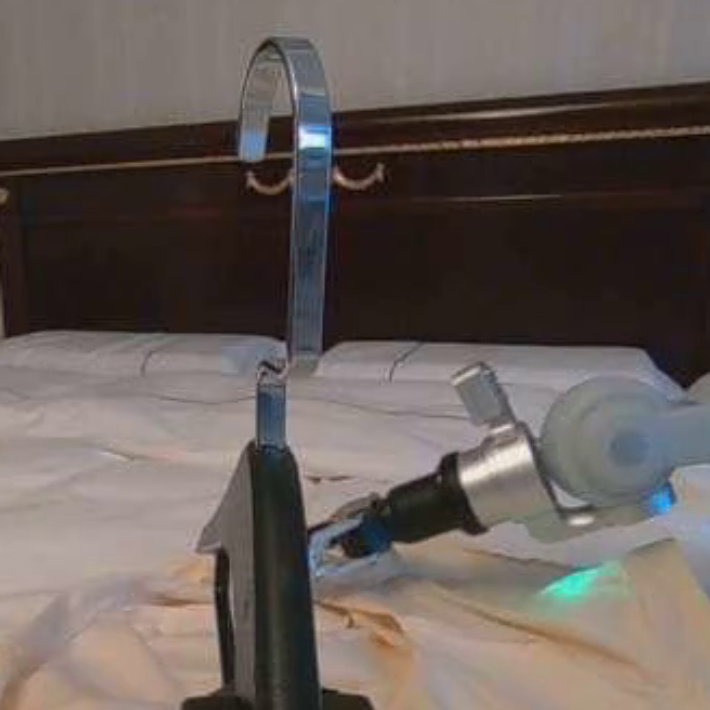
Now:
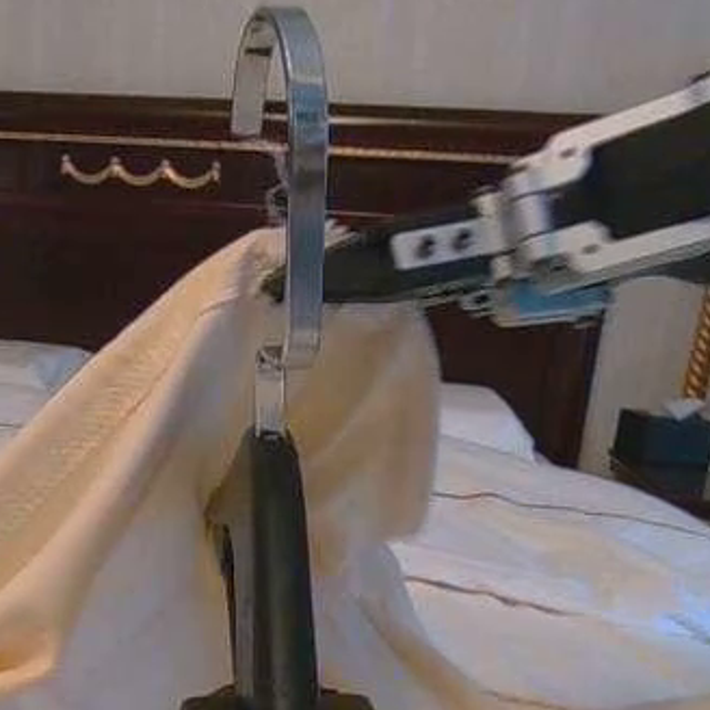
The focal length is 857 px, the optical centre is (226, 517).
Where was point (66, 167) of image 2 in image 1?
[250, 182]
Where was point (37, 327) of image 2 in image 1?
[231, 321]
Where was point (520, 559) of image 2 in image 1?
hidden
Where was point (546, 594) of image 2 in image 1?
hidden
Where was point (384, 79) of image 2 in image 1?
[533, 70]
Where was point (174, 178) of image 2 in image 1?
[343, 182]
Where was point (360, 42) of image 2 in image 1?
[509, 40]
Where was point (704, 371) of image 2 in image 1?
out of view
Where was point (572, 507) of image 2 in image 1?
hidden
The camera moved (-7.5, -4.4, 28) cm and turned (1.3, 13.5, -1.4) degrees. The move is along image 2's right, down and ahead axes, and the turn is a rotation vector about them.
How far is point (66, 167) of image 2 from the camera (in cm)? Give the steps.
Match in image 1: (250, 182)
Lens distortion: small
With the camera's turn undone = (250, 182) rotated by (-1.3, -13.5, 1.4) degrees = (54, 196)
Shift in y = 196 − 167 = 29 px
Pixels from centre = 196 − 517 = -321 px
Depth = (focal length × move down − pixels from centre × move ahead) ÷ shift = (857 × (-4.4) − (-321) × 28) ÷ 29 = (-3770.8 − (-8988)) ÷ 29 = 5217.2 ÷ 29 = 179.9 cm
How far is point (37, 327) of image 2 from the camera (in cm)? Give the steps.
Match in image 1: (231, 321)
Lens distortion: small
With the camera's turn undone = (231, 321) rotated by (-1.3, -13.5, 1.4) degrees = (31, 334)
Shift in y = 334 − 327 = 7 px, too small to triangulate
Depth by eye ≈ 191.7 cm
